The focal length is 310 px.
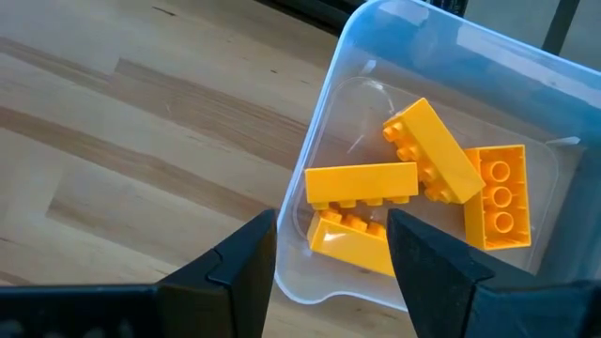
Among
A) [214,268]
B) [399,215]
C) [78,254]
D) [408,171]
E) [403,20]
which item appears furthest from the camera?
[78,254]

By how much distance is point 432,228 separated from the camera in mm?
87

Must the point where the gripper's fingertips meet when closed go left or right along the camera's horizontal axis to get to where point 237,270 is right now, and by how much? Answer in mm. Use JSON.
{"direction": "left", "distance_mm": 25}

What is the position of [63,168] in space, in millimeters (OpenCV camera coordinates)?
(-156, -1, 194)

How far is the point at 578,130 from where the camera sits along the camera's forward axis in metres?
0.206

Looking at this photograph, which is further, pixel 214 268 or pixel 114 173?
pixel 114 173

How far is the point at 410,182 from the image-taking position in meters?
0.174

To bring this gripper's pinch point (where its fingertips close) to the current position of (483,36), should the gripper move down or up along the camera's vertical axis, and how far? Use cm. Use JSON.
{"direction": "up", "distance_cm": 7.9}

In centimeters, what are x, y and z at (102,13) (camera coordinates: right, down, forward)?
(-13.2, -10.2, 19.5)

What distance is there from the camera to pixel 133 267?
0.198 m

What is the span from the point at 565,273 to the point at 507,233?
6.2cm

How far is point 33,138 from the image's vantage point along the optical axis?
192 millimetres

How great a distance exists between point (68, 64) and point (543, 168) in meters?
0.334

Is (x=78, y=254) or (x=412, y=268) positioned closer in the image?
(x=412, y=268)

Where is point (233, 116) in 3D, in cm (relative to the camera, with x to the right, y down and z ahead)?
(-4.8, -3.6, 20.3)

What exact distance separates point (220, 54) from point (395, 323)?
0.221 m

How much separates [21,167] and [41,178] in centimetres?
1.4

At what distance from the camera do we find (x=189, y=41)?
0.656 ft

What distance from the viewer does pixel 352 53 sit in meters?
0.202

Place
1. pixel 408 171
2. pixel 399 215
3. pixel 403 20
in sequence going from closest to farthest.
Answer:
1. pixel 399 215
2. pixel 403 20
3. pixel 408 171

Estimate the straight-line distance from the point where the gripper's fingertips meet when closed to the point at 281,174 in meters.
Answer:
0.102

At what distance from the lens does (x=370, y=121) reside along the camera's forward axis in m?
0.209

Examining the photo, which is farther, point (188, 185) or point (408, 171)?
point (188, 185)

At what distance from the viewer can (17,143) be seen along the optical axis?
0.191 m

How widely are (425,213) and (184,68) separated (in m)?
0.192

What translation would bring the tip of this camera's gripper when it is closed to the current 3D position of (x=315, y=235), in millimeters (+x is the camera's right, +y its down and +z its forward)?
(-5, 18, 65)
